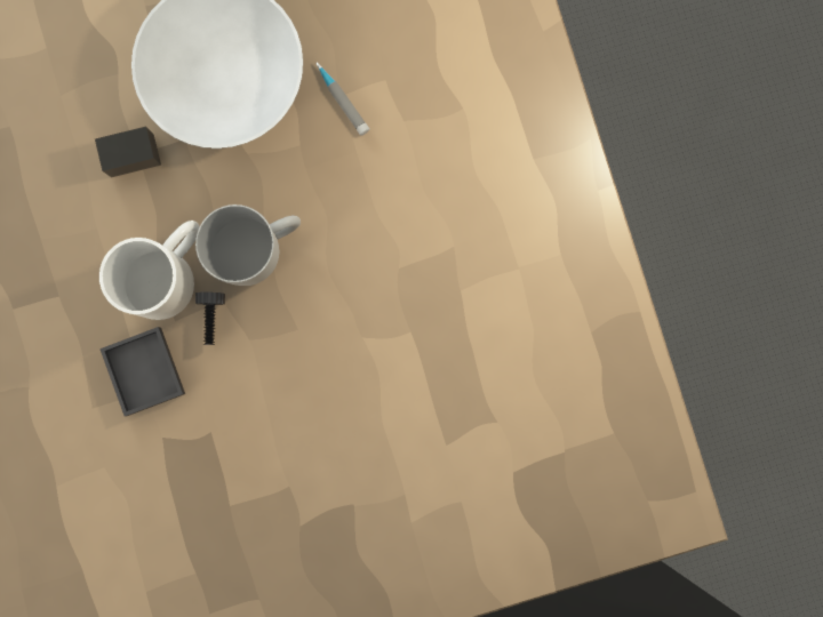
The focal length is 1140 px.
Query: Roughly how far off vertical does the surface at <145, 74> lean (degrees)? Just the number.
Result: 34
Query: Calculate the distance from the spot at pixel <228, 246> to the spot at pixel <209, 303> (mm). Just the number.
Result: 64
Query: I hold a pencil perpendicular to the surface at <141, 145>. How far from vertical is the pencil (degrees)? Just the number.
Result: 0
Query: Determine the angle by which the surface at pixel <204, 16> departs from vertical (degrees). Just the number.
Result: 52
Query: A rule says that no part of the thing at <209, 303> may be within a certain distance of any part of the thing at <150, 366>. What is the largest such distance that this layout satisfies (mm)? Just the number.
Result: 35
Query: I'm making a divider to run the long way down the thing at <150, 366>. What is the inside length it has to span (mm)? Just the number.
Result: 63
